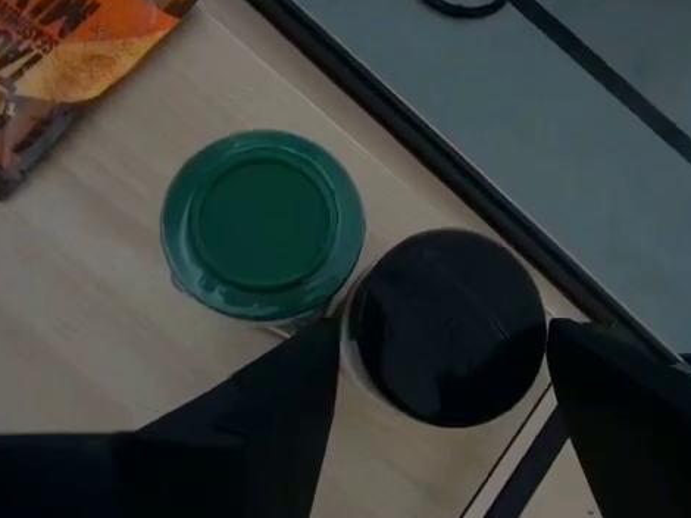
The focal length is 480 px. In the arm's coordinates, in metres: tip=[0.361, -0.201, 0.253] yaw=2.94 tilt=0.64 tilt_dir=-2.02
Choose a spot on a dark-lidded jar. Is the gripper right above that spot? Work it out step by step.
Dark-lidded jar: at (446, 327)
Spot straight below the gripper: (444, 337)
Error right in the picture ≈ -0.003 m
Error up in the picture ≈ 0.001 m
Picture right, in the arm's axes = (cos(yaw), sin(yaw)) = (cos(2.94), sin(2.94)) = (-0.980, 0.200)
Picture up, in the arm's axes = (-sin(yaw), cos(yaw)) = (-0.200, -0.980)
Move = error right * picture right + error up * picture up = -0.003 * (-0.980, 0.200) + 0.001 * (-0.200, -0.980) = (0.003, -0.002) m
Goal = tip + move = (0.361, -0.201) + (0.003, -0.002) = (0.364, -0.203) m
Distance to move = sqrt(0.003^2 + (-0.002)^2) = 0.004 m
Lined up (within 0.02 m)? 0.004 < 0.02, so yes
